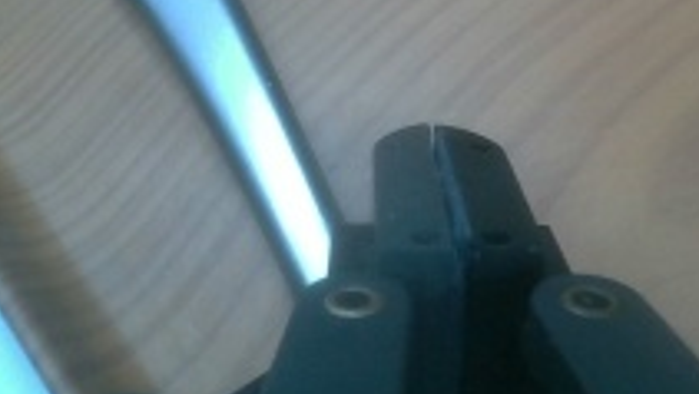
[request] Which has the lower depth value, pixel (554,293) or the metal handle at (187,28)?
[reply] Looks like pixel (554,293).
